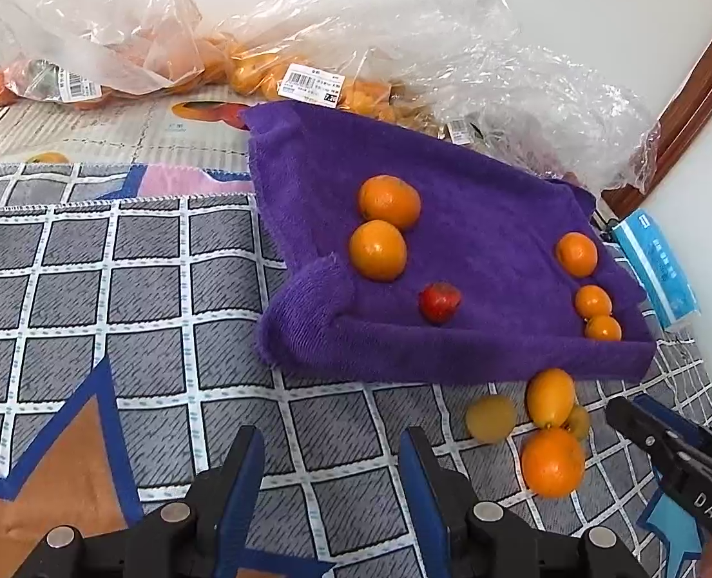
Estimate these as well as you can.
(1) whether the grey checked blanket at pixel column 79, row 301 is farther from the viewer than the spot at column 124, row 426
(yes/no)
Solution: Yes.
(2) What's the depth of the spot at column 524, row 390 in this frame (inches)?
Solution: Roughly 9.0 inches.
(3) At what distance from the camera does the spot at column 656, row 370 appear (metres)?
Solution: Roughly 0.310 metres.
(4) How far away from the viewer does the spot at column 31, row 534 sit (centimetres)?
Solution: Roughly 8.6 centimetres.
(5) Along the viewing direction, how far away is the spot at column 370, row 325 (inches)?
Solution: Roughly 6.5 inches.
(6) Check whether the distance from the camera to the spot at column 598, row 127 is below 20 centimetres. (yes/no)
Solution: No.
